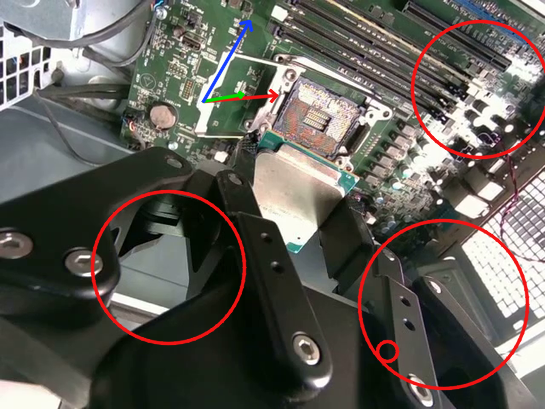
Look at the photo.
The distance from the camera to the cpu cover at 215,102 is 26.7 cm.
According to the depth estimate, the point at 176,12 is 23.0 cm from the camera.
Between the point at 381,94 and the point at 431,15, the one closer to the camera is the point at 431,15.
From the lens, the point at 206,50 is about 24.4 cm away.
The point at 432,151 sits 28.5 cm from the camera.
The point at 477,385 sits 8.9 cm from the camera.
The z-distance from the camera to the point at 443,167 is 29.4 cm.
